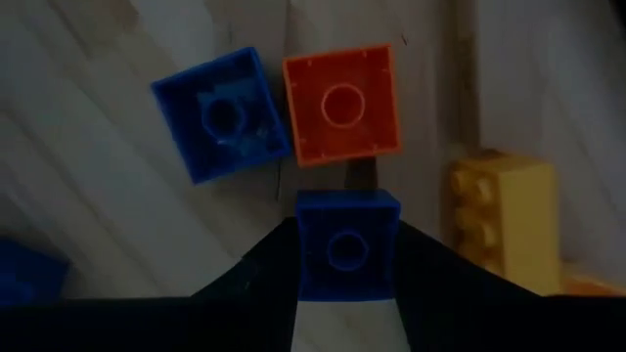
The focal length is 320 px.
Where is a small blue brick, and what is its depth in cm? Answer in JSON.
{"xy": [213, 98], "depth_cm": 10.3}
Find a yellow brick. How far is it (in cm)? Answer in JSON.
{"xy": [503, 184], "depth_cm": 10.9}
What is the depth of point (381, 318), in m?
0.153
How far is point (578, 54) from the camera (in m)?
0.131
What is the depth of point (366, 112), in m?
0.104
